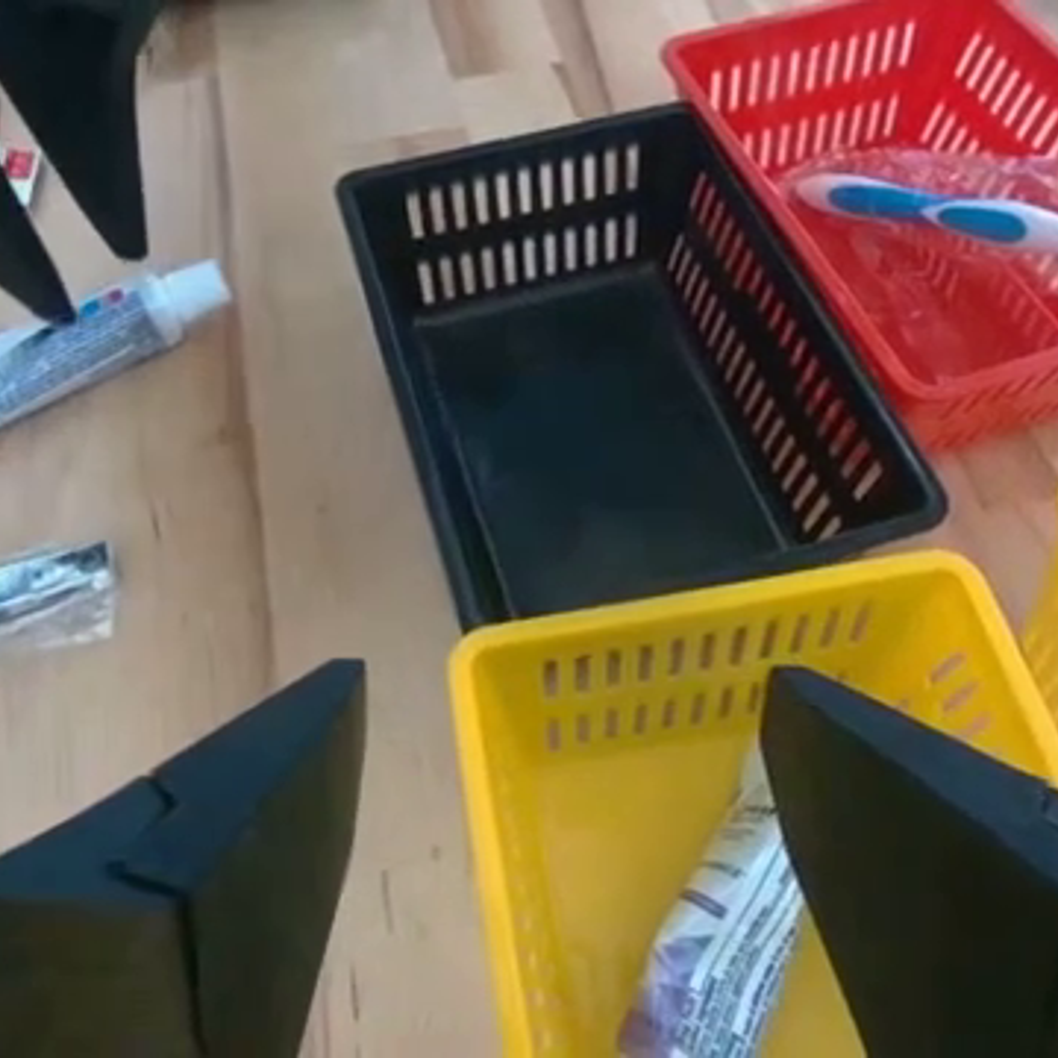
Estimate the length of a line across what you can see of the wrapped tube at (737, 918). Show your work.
Real span ≈ 2.4 cm
Edges: (680, 899), (793, 938)
Span in the image = √((793 - 680)² + (938 - 899)²) = 120 px
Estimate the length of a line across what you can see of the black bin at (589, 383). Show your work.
Real span ≈ 11.2 cm
Edges: (400, 422), (821, 302)
Span in the image = √((821 - 400)² + (422 - 302)²) = 438 px
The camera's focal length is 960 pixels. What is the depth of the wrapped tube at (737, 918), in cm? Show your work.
Distance = focal length × real span / span in the image = 960 × 2.4 / 120 = 19.2 cm
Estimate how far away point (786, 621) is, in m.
0.206
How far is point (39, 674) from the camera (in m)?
0.259
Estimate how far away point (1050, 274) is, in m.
0.272
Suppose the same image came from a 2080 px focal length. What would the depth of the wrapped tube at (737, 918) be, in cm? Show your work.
Distance = focal length × real span / span in the image = 2080 × 2.4 / 120 = 41.6 cm
